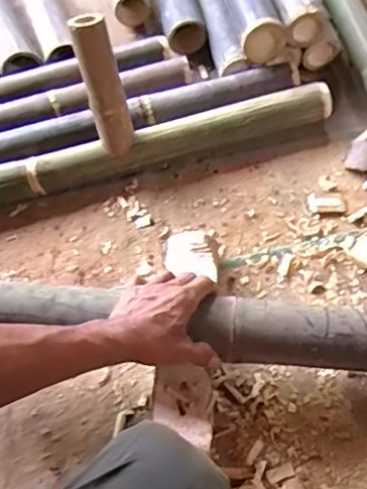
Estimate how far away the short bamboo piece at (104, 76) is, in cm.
84.5
